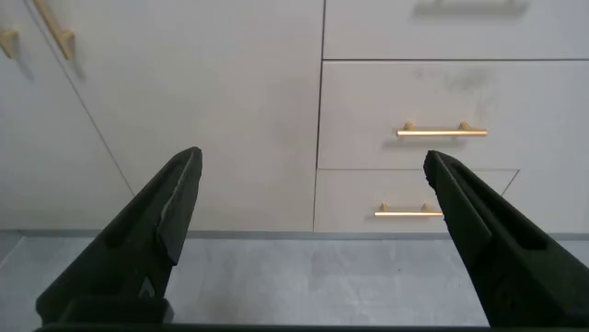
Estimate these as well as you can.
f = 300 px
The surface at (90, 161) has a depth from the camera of 0.603 meters.
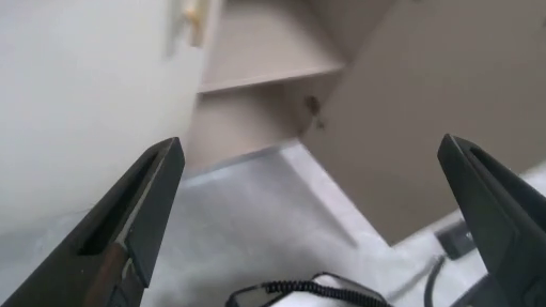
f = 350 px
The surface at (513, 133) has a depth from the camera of 0.569 meters.
